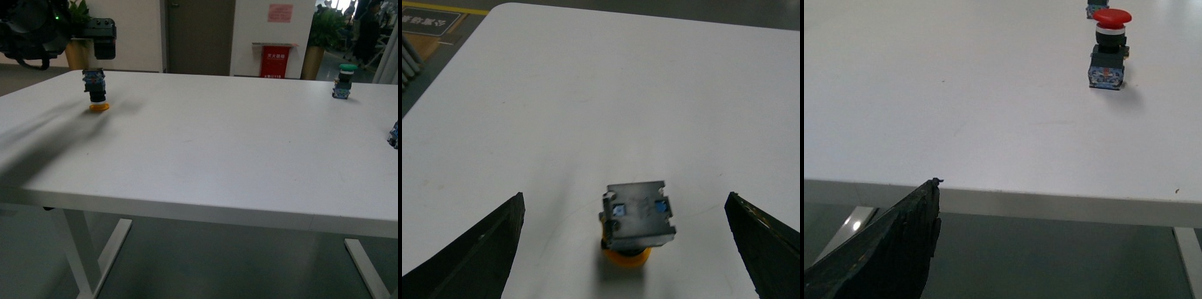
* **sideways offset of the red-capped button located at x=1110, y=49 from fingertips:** Right: 5.2 cm.
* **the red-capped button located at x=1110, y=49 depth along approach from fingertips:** 26.2 cm.
